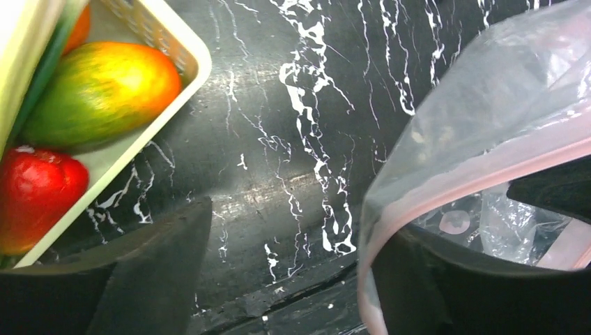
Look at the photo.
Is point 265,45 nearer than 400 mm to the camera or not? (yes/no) Yes.
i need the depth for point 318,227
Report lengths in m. 0.327 m.
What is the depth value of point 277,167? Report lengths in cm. 30.5 cm.
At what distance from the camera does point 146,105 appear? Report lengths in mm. 211 mm.
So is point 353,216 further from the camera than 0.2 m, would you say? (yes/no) Yes.
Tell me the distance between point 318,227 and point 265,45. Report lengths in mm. 194 mm.
